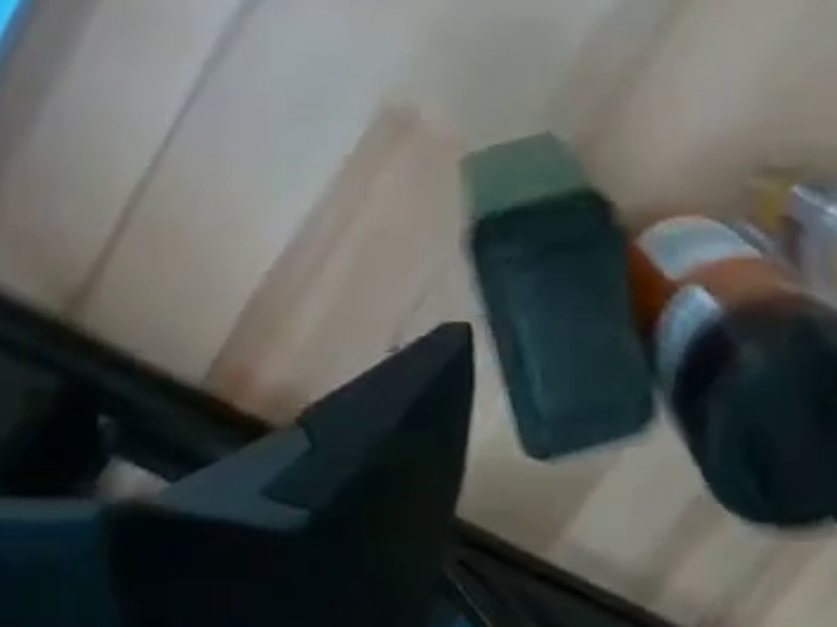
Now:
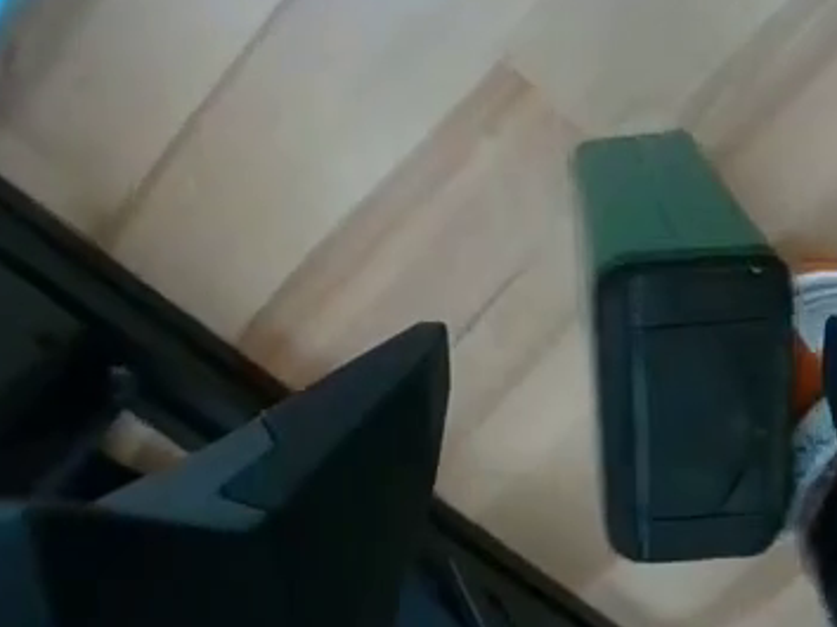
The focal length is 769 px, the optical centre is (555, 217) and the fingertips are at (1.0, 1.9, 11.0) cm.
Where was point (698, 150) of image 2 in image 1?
[564, 147]
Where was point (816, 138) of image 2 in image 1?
[659, 119]
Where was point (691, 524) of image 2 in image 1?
[581, 419]
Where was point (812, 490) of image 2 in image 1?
[670, 362]
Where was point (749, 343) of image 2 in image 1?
[594, 264]
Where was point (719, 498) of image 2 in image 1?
[598, 391]
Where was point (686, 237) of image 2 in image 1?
[532, 192]
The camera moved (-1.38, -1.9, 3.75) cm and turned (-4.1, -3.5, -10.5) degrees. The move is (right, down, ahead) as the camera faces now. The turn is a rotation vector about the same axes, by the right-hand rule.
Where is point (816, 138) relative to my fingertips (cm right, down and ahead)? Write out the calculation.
In image 1: (659, 119)
Lens distortion: small
Corrected for the turn = (659, 119) rotated by (4.1, 3.5, 10.5) degrees = (730, 87)
Disparity in x = 730 - 816 = -86 px
Pixels from centre = 730 - 555 = 175 px
Depth = (focal length * move right - pixels from centre * move ahead) / disparity = (769 * (-1.38) - 175 * 3.75) / (-86) = (-1061.22 - 656.25) / (-86) = -1717.47 / (-86) = 20.0 cm
Right of the camera = (x - centre x) * depth / focal length = (816 - 555) * 20.0 / 769 = 6.8 cm
Down from the camera = (y - centre y) * depth / focal length = (138 - 217) * 20.0 / 769 = -2.1 cm
From the fingertips = (right, down, depth) - fingertips = (6.8, -2.1, 20.0) - (1.0, 1.9, 11.0) = (5.8, -4.0, 9.0) cm
Is that point where the fingertips would close? no
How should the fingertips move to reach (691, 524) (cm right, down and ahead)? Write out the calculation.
In image 1: (581, 419)
Lens distortion: small
Corrected for the turn = (581, 419) rotated by (4.1, 3.5, 10.5) degrees = (595, 367)
Disparity in y = 367 - 524 = -157 px
Pixels from centre = 367 - 217 = 150 px
Depth = (focal length * move down - pixels from centre * move ahead) / disparity = (769 * (-1.9) - 150 * 3.75) / (-157) = (-1461.1 - 562.5) / (-157) = -2023.6 / (-157) = 12.9 cm
Right of the camera = (x - centre x) * depth / focal length = (691 - 555) * 12.9 / 769 = 2.3 cm
Down from the camera = (y - centre y) * depth / focal length = (524 - 217) * 12.9 / 769 = 5.1 cm
From the fingertips = (right, down, depth) - fingertips = (2.3, 5.1, 12.9) - (1.0, 1.9, 11.0) = (1.3, 3.2, 1.9) cm
Is that point where the fingertips would close? no
